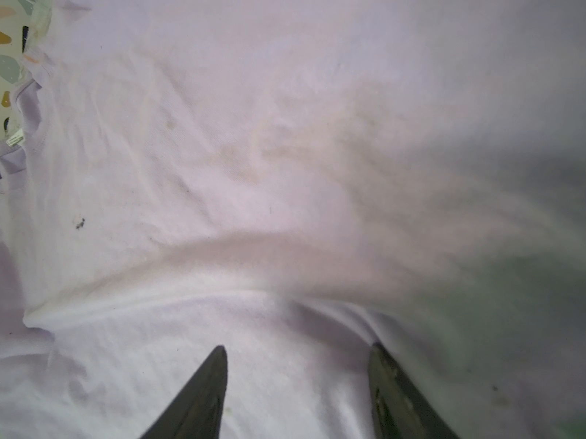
point x=270, y=249 or point x=556, y=133 in front: Point x=556, y=133
how much farther point x=231, y=79 is than point x=383, y=204: 5.1 cm
measured depth of point x=567, y=404: 7.1 cm
